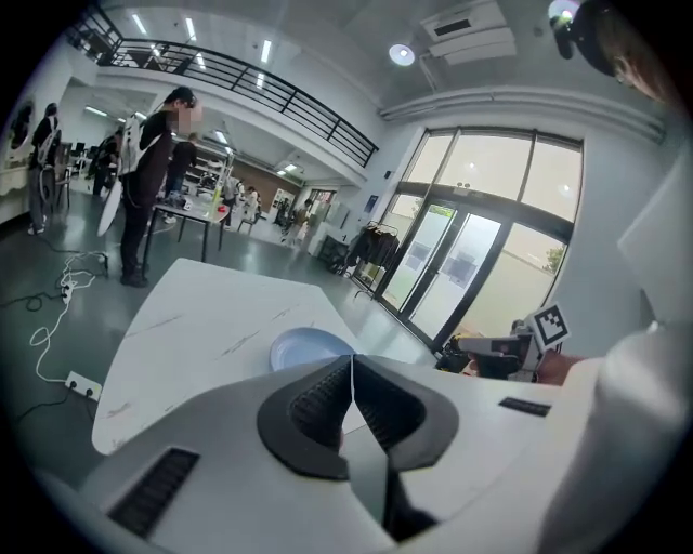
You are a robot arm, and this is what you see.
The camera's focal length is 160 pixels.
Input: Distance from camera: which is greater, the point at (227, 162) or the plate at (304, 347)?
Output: point at (227, 162)
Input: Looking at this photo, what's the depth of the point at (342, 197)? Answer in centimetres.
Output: 499.4
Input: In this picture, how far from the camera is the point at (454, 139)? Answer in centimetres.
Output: 262.9
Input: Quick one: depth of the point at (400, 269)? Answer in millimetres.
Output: 3339
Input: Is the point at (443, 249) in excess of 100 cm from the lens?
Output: Yes.
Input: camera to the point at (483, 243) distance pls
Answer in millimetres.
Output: 2192
